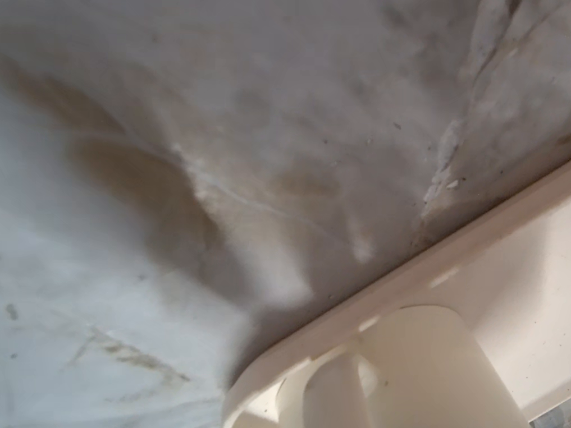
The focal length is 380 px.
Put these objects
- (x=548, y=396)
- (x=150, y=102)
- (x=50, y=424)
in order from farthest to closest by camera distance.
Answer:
(x=548, y=396)
(x=50, y=424)
(x=150, y=102)

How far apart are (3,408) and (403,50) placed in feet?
0.42

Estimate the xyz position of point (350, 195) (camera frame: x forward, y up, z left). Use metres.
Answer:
(0.092, 0.004, -0.016)

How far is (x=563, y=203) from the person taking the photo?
0.288 ft

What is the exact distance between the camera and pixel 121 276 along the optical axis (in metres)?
0.09

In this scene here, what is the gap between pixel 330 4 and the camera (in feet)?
0.22

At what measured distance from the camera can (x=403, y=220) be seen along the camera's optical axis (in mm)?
102

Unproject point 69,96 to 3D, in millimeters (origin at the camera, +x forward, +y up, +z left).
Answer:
(68, 16, 31)

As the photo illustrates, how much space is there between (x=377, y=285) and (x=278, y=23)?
0.07 m

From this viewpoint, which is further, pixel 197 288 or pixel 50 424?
pixel 50 424

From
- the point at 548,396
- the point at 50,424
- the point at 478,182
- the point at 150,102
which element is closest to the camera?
the point at 150,102

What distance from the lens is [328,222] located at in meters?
0.10

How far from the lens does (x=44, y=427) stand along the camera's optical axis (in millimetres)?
122

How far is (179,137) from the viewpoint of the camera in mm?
76

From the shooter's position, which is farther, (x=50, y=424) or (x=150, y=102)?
(x=50, y=424)

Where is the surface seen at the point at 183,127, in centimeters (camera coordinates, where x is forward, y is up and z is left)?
(7.4, 1.4, 1.7)

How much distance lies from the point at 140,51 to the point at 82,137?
17 millimetres

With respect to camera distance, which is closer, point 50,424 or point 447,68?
point 447,68

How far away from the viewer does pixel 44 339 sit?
0.10 m

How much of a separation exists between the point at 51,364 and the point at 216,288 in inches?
1.69

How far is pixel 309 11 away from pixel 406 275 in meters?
0.07

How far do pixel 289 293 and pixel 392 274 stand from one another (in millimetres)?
30

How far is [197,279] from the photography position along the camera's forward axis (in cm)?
9.9
